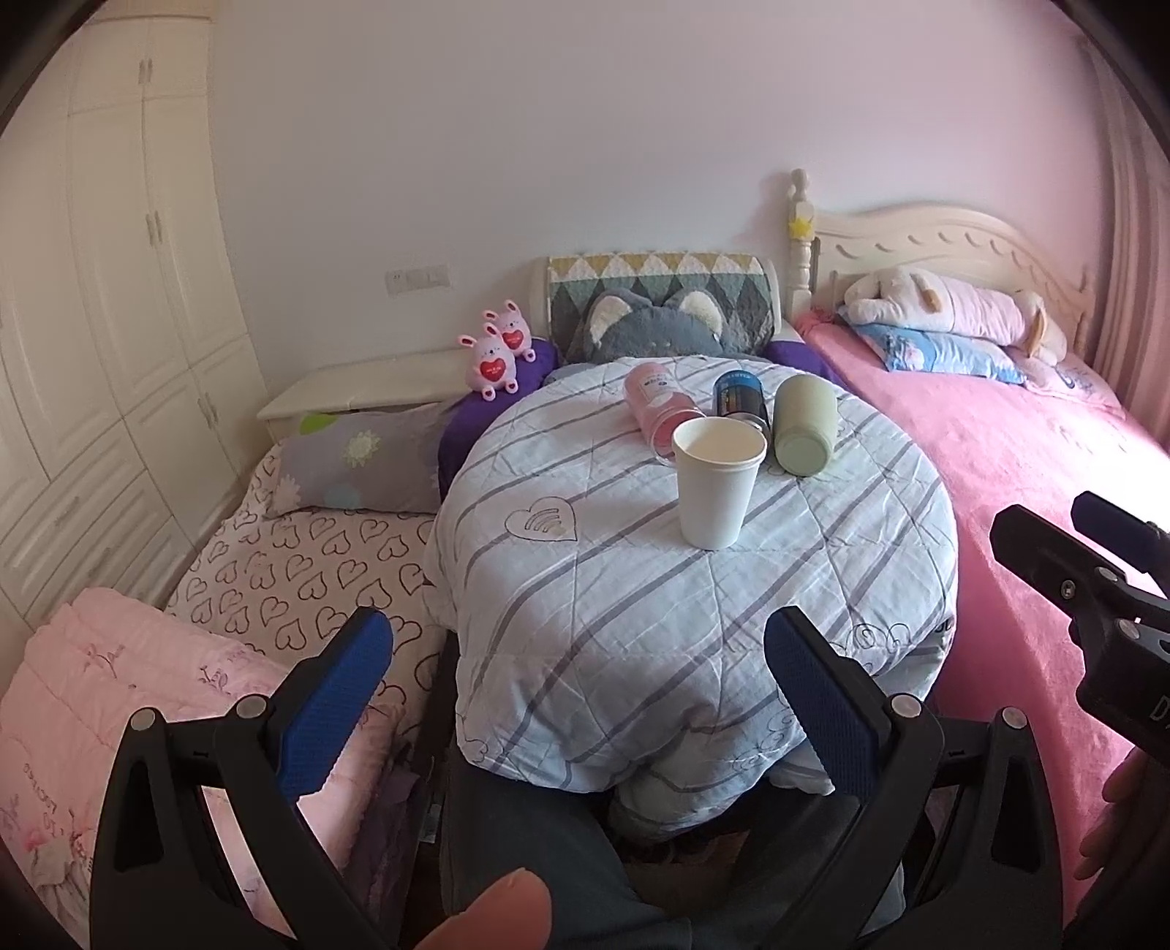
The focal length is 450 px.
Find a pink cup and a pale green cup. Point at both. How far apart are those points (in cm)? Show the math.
Pink cup: at (659, 410), depth ≈ 45.4 cm
Pale green cup: at (805, 426), depth ≈ 39.7 cm
Difference across the image ≈ 13.9 cm
Depth difference = 45.4 - 39.7 = 5.7 cm
Total distance = sqrt(difference across the image^2 + depth difference^2) = sqrt(13.9^2 + 5.7^2) = 15.0 cm
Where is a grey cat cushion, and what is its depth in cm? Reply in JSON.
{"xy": [659, 326], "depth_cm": 110.5}
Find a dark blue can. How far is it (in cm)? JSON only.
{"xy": [741, 399], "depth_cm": 44.7}
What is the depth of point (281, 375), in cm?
171.5
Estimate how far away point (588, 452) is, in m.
0.49
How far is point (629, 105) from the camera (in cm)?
101.7
